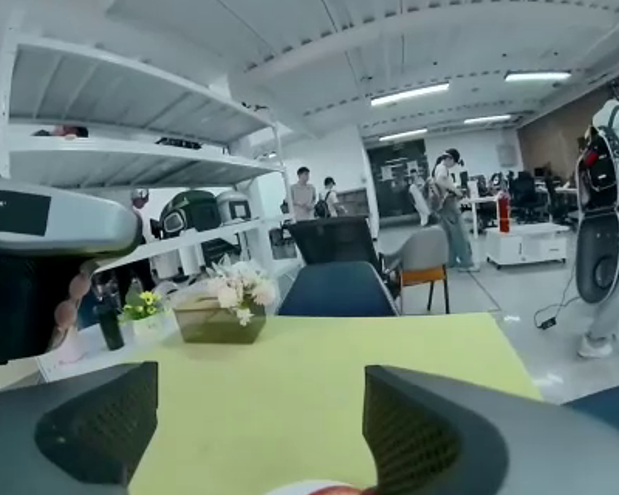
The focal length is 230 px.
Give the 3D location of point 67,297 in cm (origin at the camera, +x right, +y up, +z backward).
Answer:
(-14.4, -3.1, -9.3)

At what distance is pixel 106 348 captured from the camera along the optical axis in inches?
26.40

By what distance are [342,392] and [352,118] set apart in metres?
5.72

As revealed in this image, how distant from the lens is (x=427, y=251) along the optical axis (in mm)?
1557

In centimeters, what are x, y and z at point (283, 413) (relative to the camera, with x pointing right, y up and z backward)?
(-2.8, -24.6, -30.2)

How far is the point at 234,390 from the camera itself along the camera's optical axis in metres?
0.36

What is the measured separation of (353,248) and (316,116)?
4.42m

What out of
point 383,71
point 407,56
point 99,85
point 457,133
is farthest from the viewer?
point 457,133

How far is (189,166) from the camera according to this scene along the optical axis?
4.010ft

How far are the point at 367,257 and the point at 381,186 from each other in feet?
15.82

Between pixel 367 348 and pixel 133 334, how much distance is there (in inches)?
36.85

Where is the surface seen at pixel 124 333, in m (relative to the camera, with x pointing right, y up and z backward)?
(-0.783, -0.378, -0.773)

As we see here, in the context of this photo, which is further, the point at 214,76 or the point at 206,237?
the point at 214,76

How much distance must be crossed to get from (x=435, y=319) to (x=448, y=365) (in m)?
0.17

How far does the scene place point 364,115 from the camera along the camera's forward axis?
195.38 inches

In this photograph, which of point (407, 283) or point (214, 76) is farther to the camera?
point (214, 76)

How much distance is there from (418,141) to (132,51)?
221.42 inches

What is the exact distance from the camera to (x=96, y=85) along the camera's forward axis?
0.70 m

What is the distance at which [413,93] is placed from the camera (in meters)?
3.21

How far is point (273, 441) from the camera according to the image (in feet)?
0.83

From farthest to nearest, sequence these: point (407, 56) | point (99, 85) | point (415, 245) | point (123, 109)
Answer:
point (407, 56) → point (415, 245) → point (123, 109) → point (99, 85)

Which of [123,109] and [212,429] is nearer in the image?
[212,429]

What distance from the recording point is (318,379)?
14.79 inches
